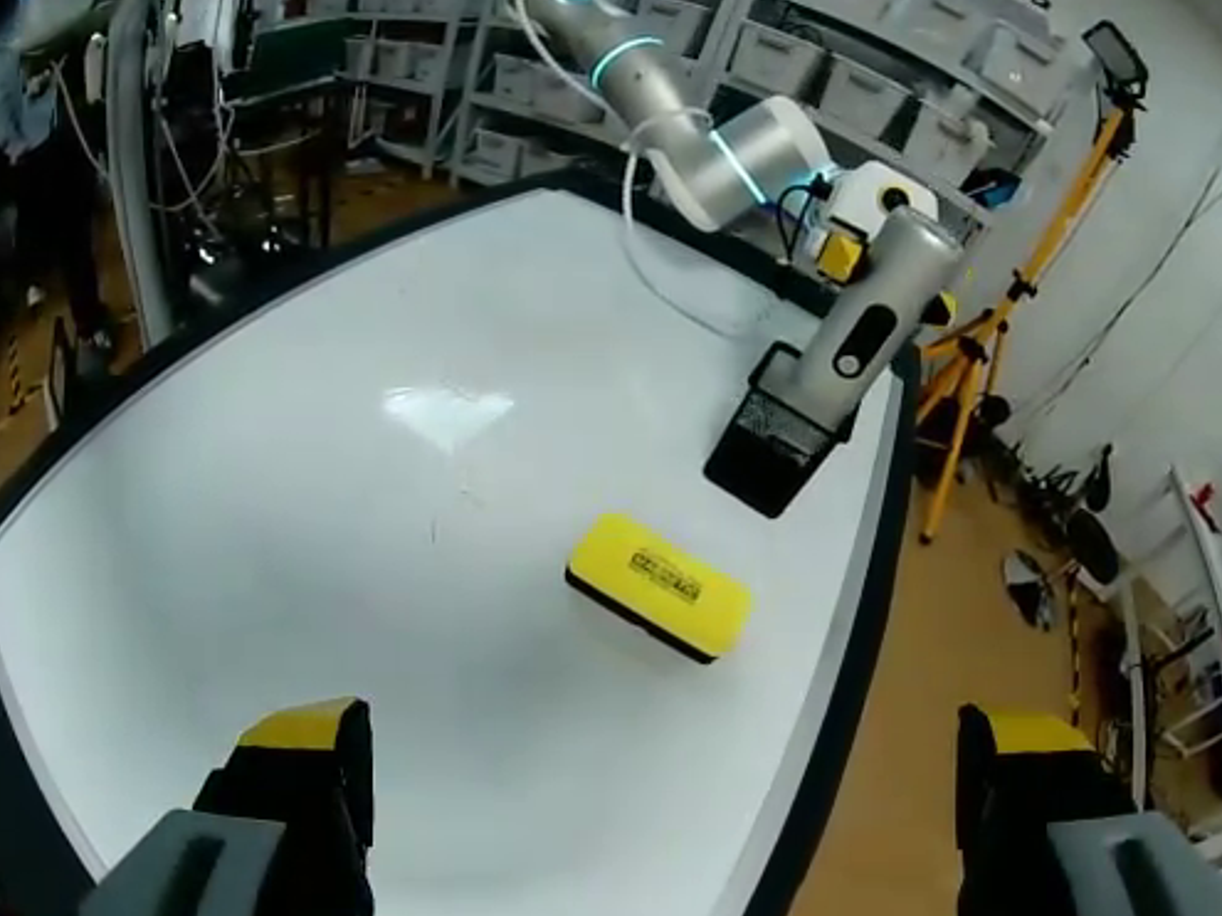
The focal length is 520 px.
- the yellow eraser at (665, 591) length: 10.9 centimetres
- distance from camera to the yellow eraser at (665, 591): 30.1 centimetres
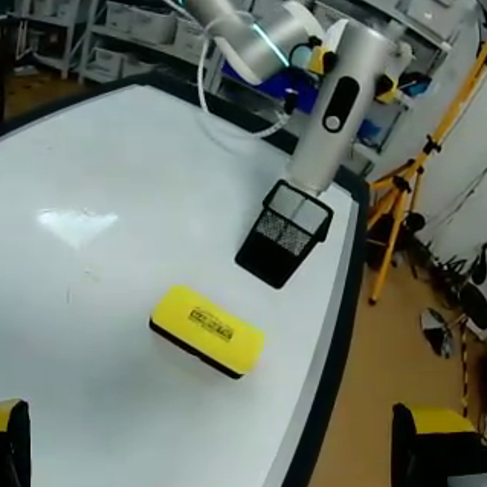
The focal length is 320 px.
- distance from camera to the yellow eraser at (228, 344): 29.9 centimetres
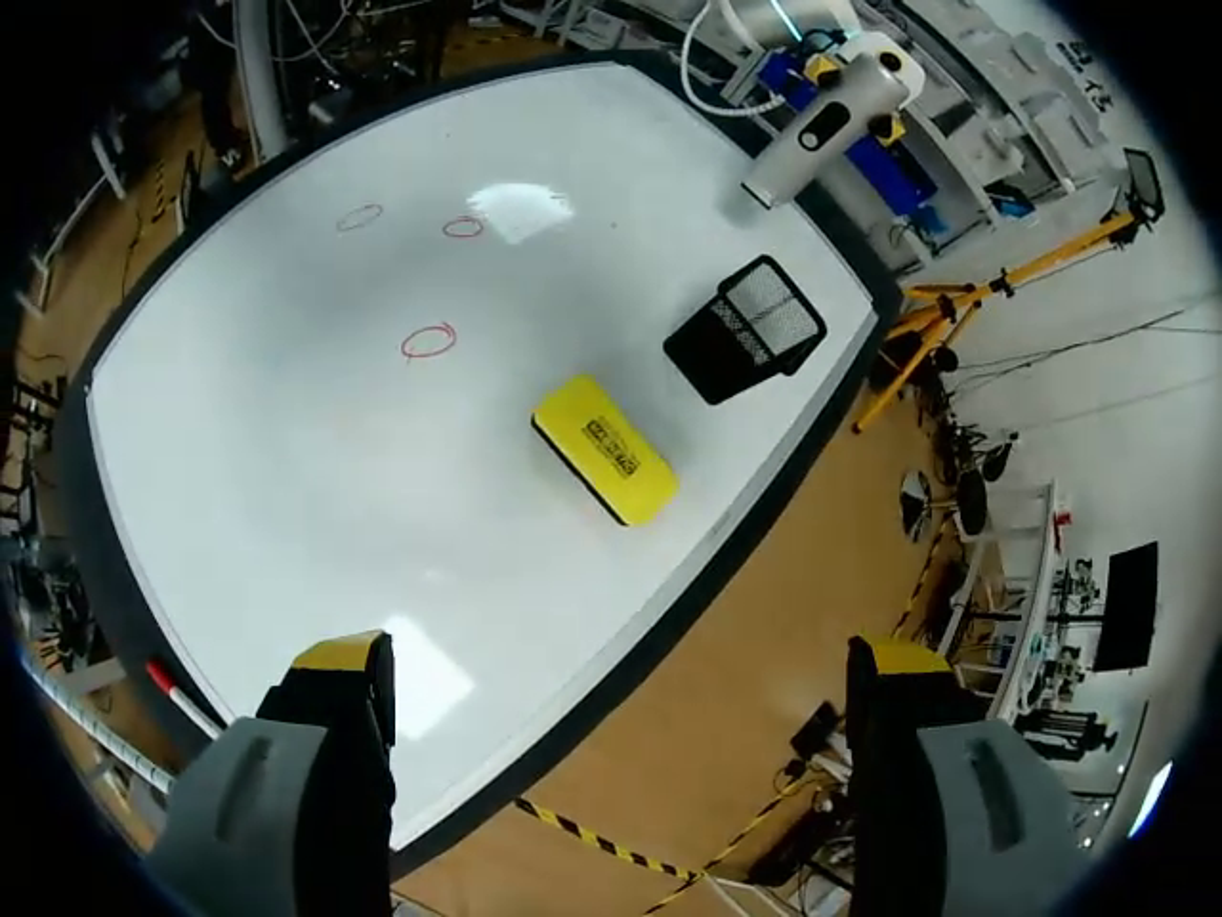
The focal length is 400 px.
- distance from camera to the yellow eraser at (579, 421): 27.2 centimetres
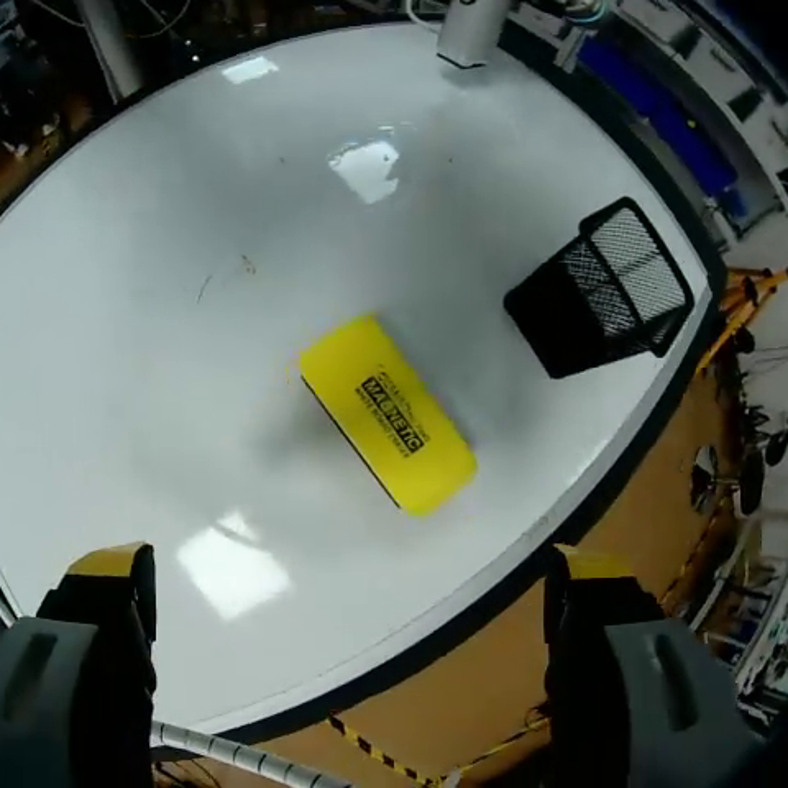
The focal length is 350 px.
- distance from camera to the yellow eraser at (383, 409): 17.9 centimetres
